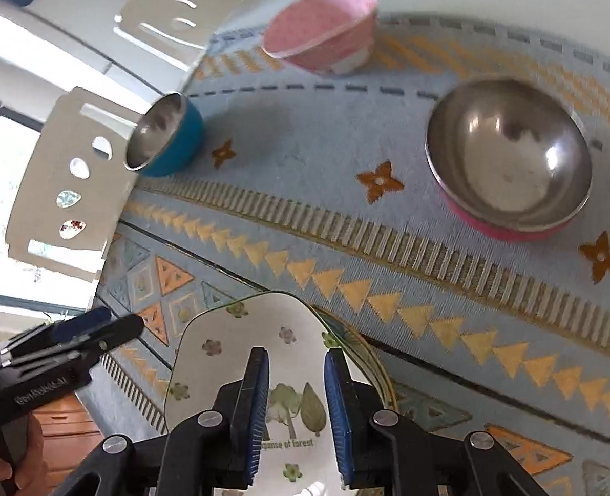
**Say which is more distant from the camera: pixel <62, 90> or pixel <53, 157>.**
Pixel <62, 90>.

**Compute the depth of pixel <348, 228> in camera coordinates. Roughly is fine.**
Approximately 27 centimeters.

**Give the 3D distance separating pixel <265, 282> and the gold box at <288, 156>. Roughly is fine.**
There isn't a gold box in this view.

**Point to a pink steel bowl, then give the depth in cm.**
<509, 170>, 20 centimeters

